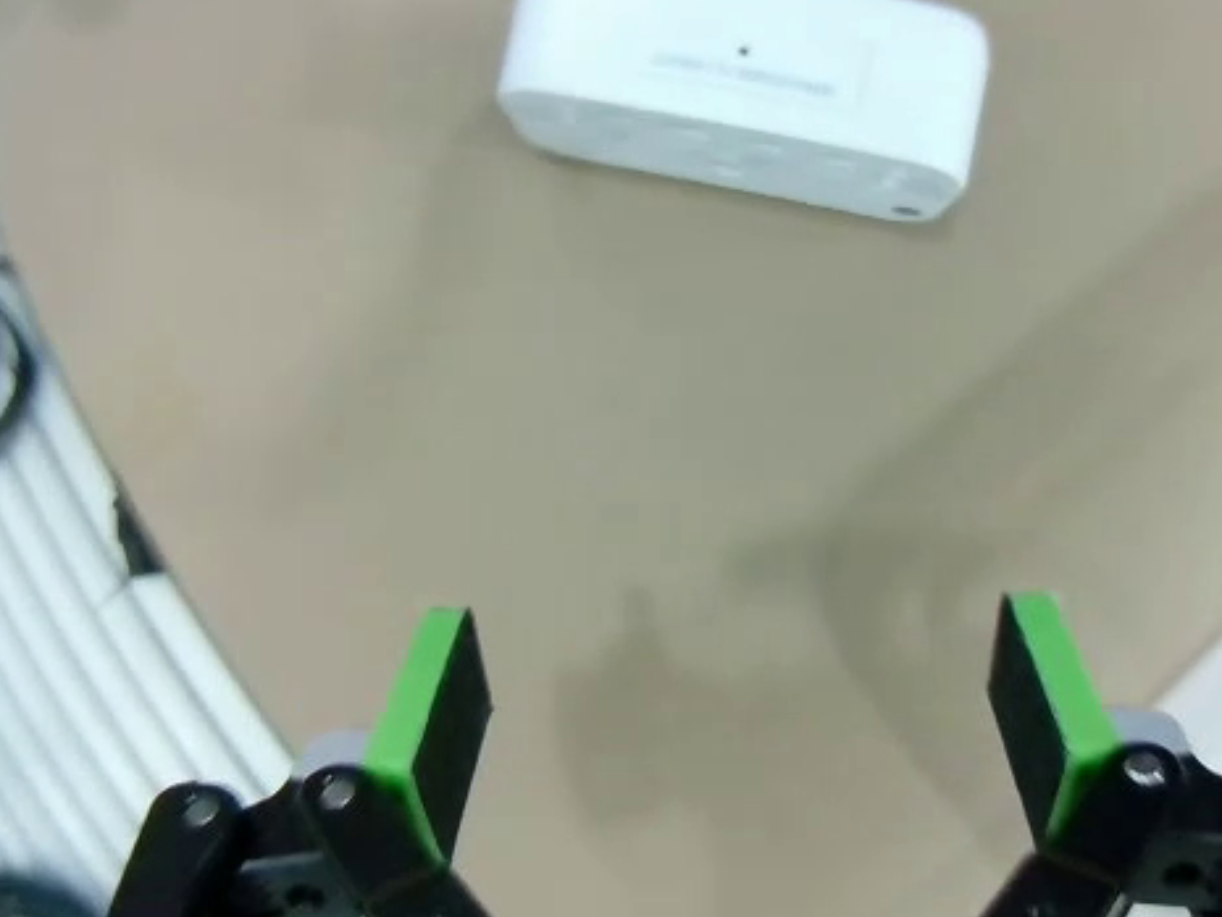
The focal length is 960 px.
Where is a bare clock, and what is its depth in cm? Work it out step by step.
Position in the image: (742, 80)
Edges: (510, 32), (979, 123)
Span in pixels = √((979 − 510)² + (123 − 32)²) = 478 px
Real span ≈ 13.3 cm
Distance = focal length × real span ÷ span in pixels = 960 × 13.3 ÷ 478 = 26.7 cm
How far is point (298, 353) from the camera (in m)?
0.311
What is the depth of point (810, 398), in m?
0.311
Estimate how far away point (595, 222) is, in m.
0.316
